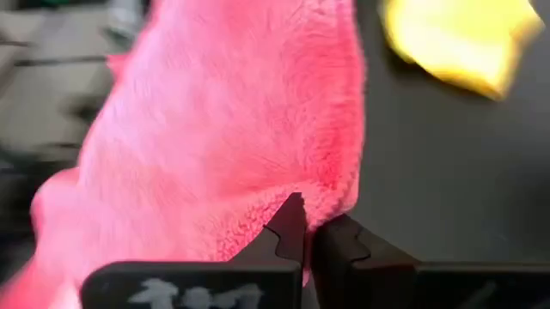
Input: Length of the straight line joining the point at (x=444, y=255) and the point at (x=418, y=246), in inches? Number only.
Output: 0.8
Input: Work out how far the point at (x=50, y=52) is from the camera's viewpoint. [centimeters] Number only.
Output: 43.5
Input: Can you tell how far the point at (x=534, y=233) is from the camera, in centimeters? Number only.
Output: 22.7
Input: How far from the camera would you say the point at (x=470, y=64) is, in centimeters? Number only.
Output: 32.1
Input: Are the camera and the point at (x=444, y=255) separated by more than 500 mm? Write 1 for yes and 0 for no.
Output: 0
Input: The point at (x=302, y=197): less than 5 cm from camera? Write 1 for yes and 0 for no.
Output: 0
